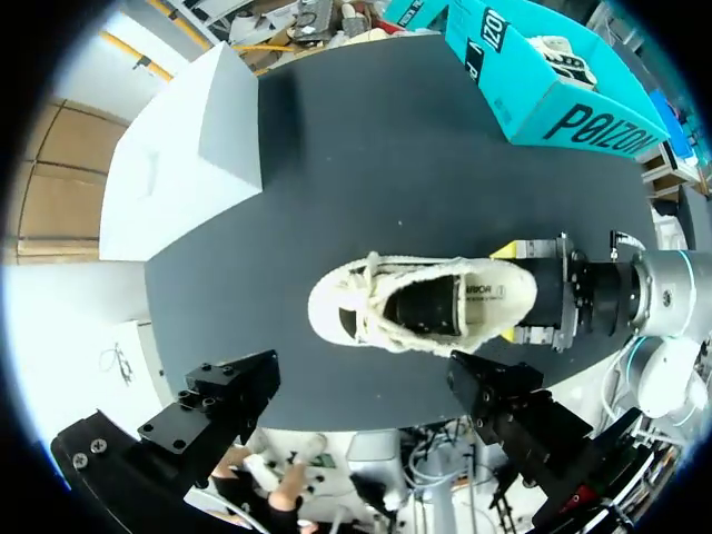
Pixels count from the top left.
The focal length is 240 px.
camera-to-point x=190, y=148 distance: 181 mm
camera-to-point x=426, y=201 distance: 282 mm
camera-to-point x=389, y=225 distance: 289 mm
camera-to-point x=280, y=417 distance: 319 mm
